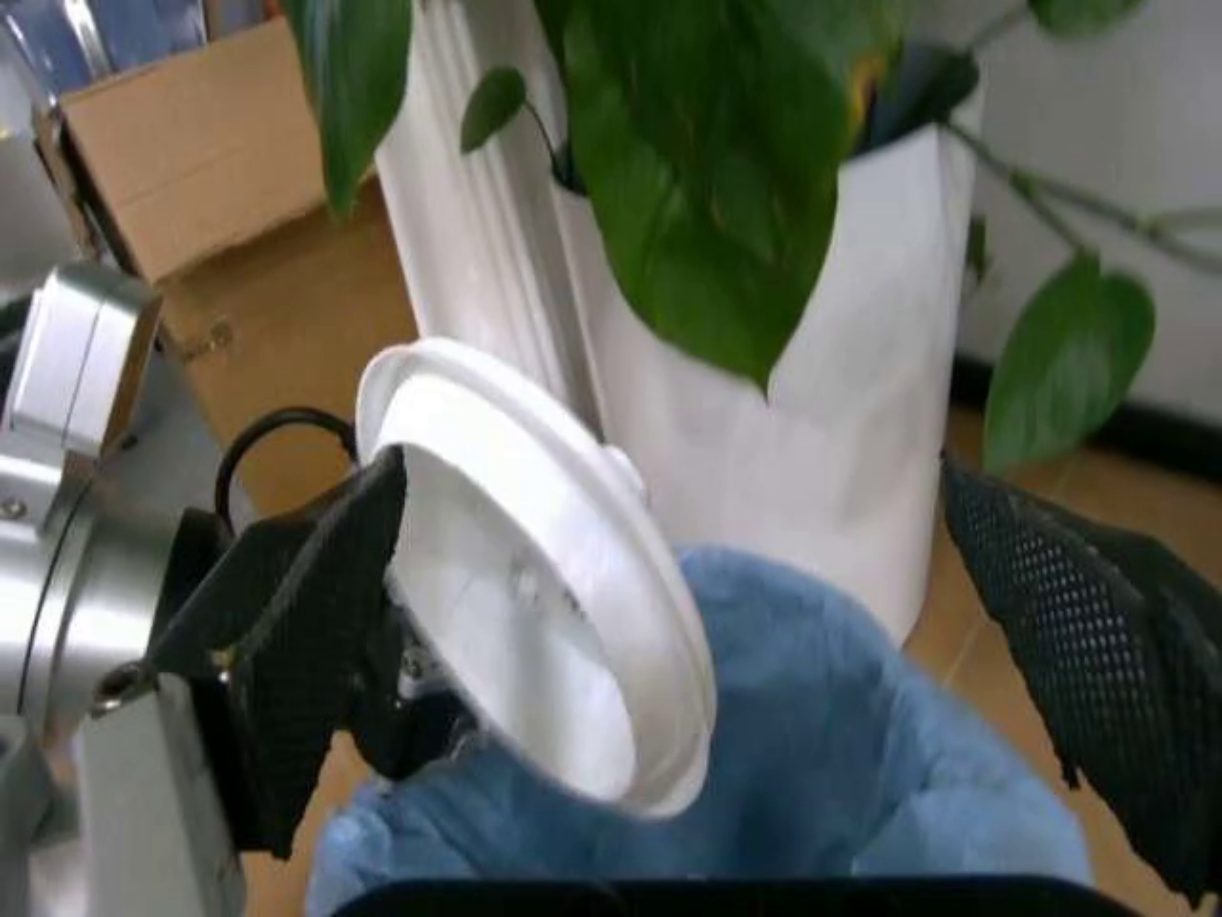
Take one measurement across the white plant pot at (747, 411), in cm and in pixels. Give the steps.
Physical size ≈ 31.7 cm
Edges: (605, 435), (948, 379)
Size in the image = √((948 - 605)² + (435 - 379)²) = 348 px
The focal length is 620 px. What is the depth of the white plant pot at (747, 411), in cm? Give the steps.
Distance from the camera = focal length · physical size / size in the image = 620 · 31.7 / 348 = 56.5 cm
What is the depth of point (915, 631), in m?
0.677
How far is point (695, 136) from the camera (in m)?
0.326
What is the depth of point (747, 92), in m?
0.285
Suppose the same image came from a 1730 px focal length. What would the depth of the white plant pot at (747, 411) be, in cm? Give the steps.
Distance from the camera = focal length · physical size / size in the image = 1730 · 31.7 / 348 = 157.6 cm
